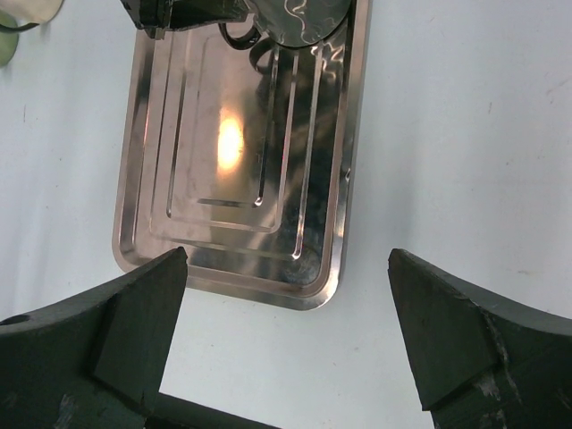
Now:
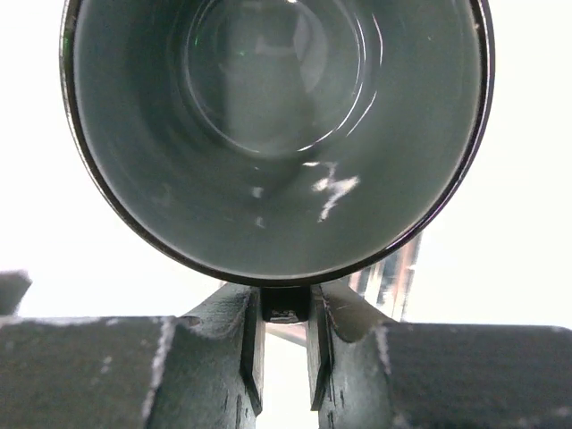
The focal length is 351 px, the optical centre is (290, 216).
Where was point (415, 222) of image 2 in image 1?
out of view
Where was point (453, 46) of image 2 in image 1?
out of view
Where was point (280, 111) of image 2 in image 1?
out of view
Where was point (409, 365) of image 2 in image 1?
on the gripper
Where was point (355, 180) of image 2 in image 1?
out of view
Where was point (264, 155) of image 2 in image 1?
out of view
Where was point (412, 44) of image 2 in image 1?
out of view
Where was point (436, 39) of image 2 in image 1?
out of view
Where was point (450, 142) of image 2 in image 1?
out of view
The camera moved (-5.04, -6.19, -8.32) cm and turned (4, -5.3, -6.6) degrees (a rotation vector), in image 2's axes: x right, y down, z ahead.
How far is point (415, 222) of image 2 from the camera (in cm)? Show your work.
Same point in image 1: out of view, so can't triangulate
Depth ≈ 9.1 cm
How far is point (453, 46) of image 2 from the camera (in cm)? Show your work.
Same point in image 1: out of view, so can't triangulate
Depth ≈ 8.9 cm
